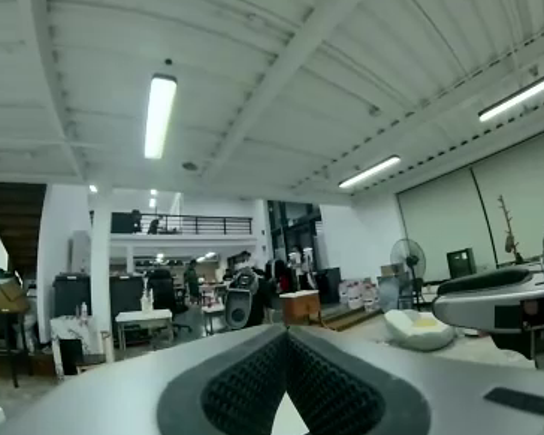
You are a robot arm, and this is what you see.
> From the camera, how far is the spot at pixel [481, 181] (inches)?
125.5 inches.
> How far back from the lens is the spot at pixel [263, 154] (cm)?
324.0 centimetres.
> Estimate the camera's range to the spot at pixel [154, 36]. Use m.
1.289 metres.
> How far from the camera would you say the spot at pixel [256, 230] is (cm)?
598.1 centimetres.
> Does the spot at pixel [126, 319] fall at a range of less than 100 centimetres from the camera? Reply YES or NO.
NO.
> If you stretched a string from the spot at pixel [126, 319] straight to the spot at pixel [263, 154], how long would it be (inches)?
113.3 inches.
